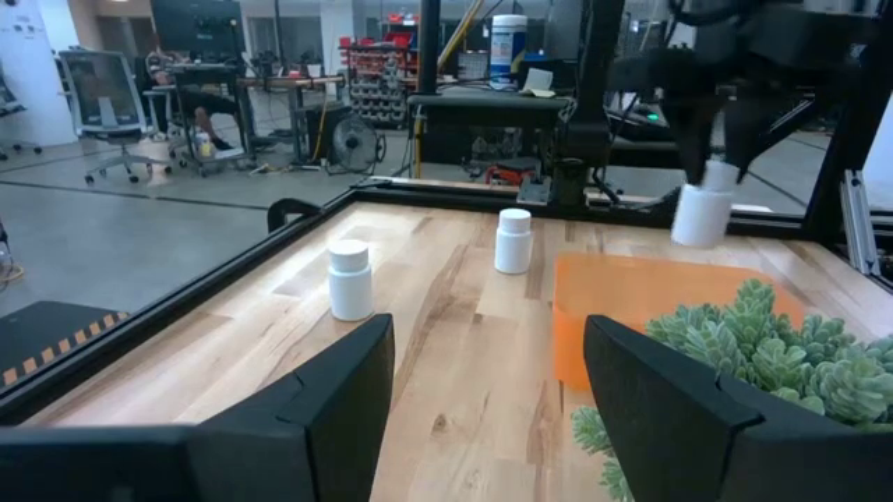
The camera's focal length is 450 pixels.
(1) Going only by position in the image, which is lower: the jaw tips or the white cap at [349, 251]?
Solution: the jaw tips
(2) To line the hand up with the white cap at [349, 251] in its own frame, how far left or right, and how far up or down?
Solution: 105 mm left / 84 mm down
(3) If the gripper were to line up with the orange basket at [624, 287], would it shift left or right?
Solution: right
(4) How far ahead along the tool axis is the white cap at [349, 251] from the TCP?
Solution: approximately 298 mm
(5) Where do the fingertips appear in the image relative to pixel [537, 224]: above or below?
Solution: below
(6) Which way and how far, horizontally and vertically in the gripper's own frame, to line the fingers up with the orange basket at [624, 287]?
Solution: 151 mm right / 116 mm down
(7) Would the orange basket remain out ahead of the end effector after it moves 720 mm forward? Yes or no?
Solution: no
